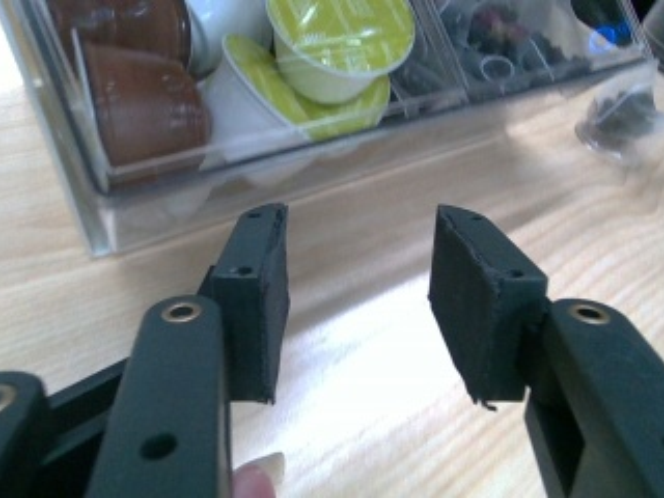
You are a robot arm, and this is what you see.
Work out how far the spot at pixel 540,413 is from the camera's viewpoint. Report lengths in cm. 7.1 centimeters
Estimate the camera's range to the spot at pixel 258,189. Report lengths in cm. 19.8 centimeters
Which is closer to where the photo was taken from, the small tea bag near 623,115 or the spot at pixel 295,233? the spot at pixel 295,233
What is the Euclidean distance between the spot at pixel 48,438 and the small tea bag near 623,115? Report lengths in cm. 33.9 centimeters
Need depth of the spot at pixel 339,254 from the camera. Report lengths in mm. 211 millimeters
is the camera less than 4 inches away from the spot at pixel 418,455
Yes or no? no
